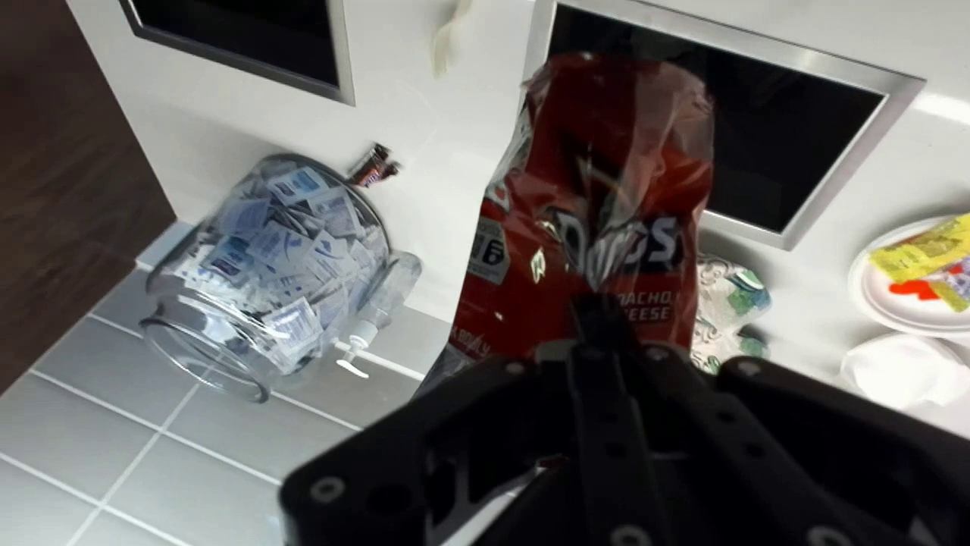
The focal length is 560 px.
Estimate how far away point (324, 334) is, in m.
0.667
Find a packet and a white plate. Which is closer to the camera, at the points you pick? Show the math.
Packet: at (594, 202), depth: about 15.3 cm
White plate: at (918, 317), depth: about 51.2 cm
Depths: 15.3 < 51.2
Closer to the camera: packet
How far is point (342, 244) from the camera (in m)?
0.677
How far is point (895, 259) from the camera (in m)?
0.474
